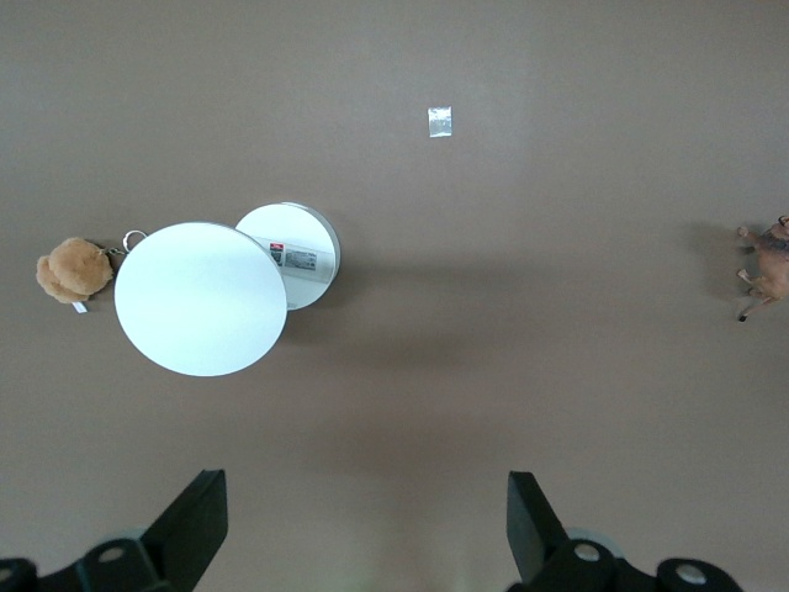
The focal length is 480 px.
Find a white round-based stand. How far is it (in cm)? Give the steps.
Location: (300, 239)
Edges: (270, 205), (324, 290)
Span in the image = sqrt((324 - 270)**2 + (290 - 205)**2) = 101 px
Real span ~ 10.7 cm
Distance from the camera = focal length * real span / span in the image = 480 * 10.7 / 101 = 50.9 cm
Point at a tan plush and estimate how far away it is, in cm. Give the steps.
Location: (75, 270)
Edges: (57, 247), (90, 295)
Span in the image = sqrt((90 - 57)**2 + (295 - 247)**2) = 58 px
Real span ~ 6.1 cm
Distance from the camera = focal length * real span / span in the image = 480 * 6.1 / 58 = 50.5 cm
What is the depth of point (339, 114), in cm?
50.9
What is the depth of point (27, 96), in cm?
50.8
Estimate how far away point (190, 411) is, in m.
0.605
